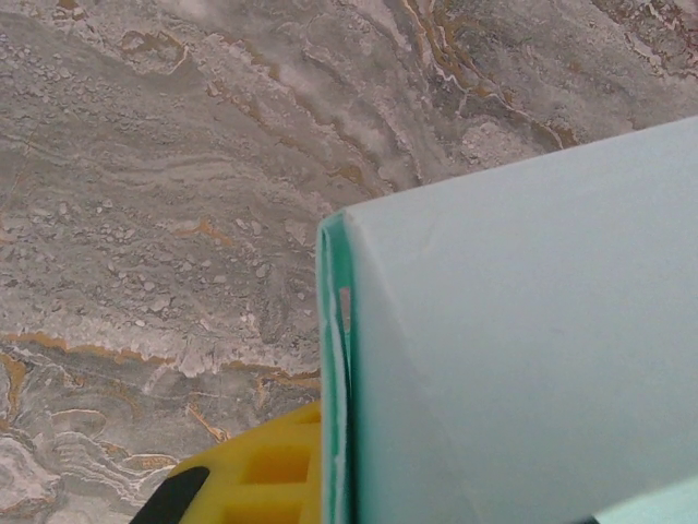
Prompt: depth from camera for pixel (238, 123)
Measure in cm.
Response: approximately 16.6 cm

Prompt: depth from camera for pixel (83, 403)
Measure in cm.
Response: approximately 14.5 cm

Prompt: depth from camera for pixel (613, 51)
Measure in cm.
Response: approximately 23.3 cm

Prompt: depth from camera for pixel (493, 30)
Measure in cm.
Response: approximately 20.7 cm

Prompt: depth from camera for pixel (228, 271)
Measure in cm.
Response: approximately 16.3 cm

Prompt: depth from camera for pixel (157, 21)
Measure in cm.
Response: approximately 15.8 cm

